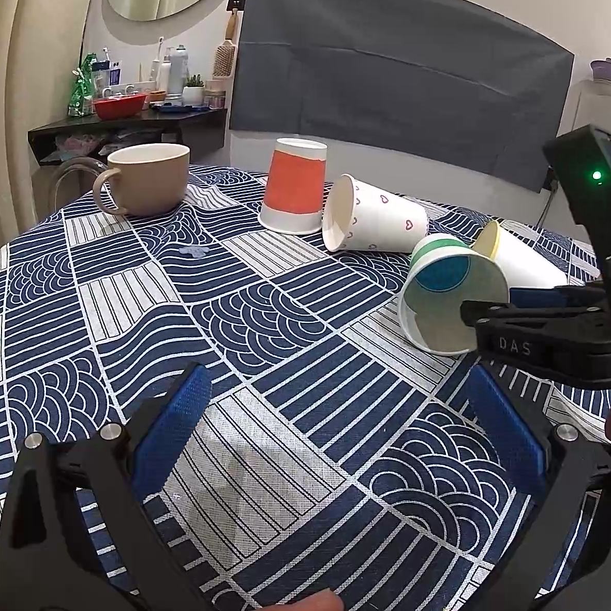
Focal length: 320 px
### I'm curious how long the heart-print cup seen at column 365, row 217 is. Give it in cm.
Looks like 10.4 centimetres.

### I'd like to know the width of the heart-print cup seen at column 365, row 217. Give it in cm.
My estimate is 5.9 centimetres.

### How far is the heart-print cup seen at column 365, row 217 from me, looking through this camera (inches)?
Roughly 10.8 inches from the viewpoint.

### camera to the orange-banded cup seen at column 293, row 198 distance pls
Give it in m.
Maybe 0.312 metres.

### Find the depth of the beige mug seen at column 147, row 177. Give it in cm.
Approximately 26.9 centimetres.

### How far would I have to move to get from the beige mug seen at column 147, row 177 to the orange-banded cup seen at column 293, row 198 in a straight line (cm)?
Somewhere around 15.5 centimetres.

